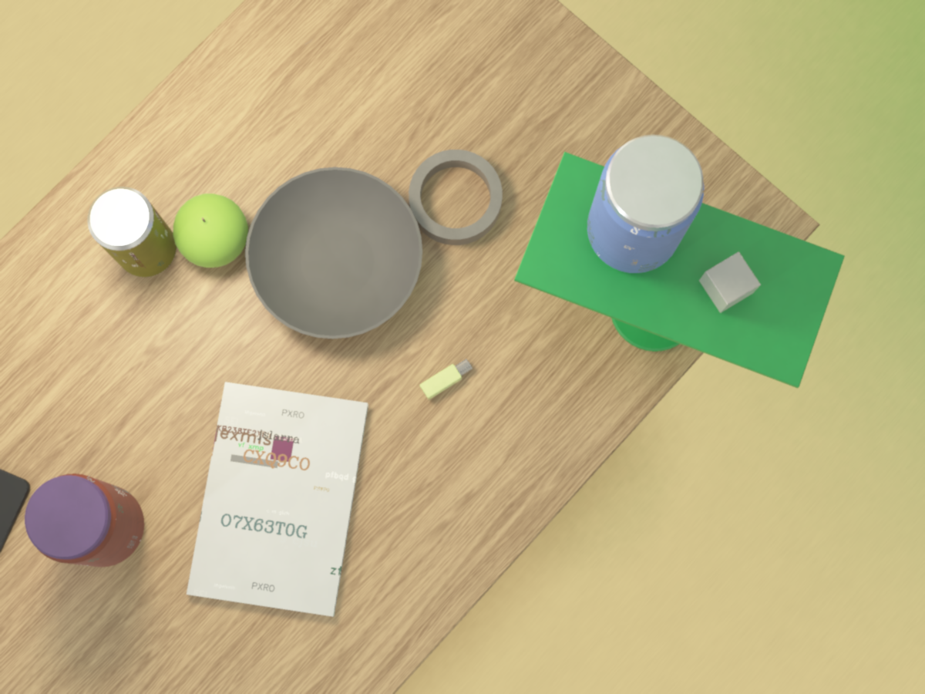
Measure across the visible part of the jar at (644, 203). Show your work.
True size ≈ 8.6 cm
Edges: (600, 177), (687, 229)
Size in the image = sqrt((687 - 600)^2 + (229 - 177)^2) = 101 px
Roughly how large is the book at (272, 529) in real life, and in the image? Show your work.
True size ≈ 22.1 cm
Edges: (260, 604), (294, 393)
Size in the image = sqrt((294 - 260)^2 + (604 - 393)^2) = 214 px
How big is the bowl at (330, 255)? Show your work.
True size ≈ 18.5 cm
Edges: (272, 314), (395, 190)
Size in the image = sqrt((395 - 272)^2 + (314 - 190)^2) = 175 px
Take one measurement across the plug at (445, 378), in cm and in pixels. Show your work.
True size ≈ 5.7 cm
Edges: (424, 392), (470, 363)
Size in the image = sqrt((470 - 424)^2 + (392 - 363)^2) = 54 px
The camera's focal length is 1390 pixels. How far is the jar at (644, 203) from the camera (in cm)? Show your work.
Depth = focal length * true size / size in the image = 1390 * 8.6 / 101 = 118.4 cm
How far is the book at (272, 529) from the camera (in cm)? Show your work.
Depth = focal length * true size / size in the image = 1390 * 22.1 / 214 = 143.5 cm
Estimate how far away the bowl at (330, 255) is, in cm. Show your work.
Depth = focal length * true size / size in the image = 1390 * 18.5 / 175 = 146.9 cm
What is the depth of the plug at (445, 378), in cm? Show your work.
Depth = focal length * true size / size in the image = 1390 * 5.7 / 54 = 146.7 cm
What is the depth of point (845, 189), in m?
2.314
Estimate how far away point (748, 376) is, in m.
2.254
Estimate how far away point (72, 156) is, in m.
2.323
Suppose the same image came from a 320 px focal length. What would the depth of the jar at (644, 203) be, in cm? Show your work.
Depth = focal length * true size / size in the image = 320 * 8.6 / 101 = 27.2 cm
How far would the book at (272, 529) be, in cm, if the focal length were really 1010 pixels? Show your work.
Depth = focal length * true size / size in the image = 1010 * 22.1 / 214 = 104.3 cm
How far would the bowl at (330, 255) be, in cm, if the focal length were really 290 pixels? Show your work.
Depth = focal length * true size / size in the image = 290 * 18.5 / 175 = 30.7 cm
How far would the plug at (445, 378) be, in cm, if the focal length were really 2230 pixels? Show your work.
Depth = focal length * true size / size in the image = 2230 * 5.7 / 54 = 235.4 cm
